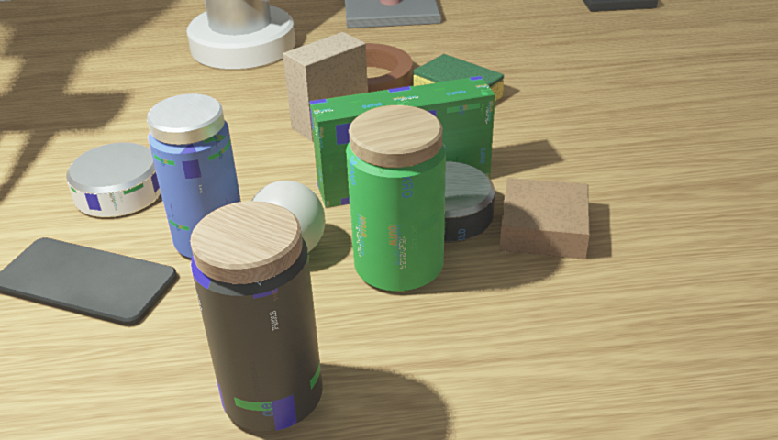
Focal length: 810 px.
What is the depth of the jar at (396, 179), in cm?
64.5
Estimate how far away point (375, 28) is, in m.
1.08
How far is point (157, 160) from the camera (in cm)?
64.1
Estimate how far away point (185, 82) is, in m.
0.97
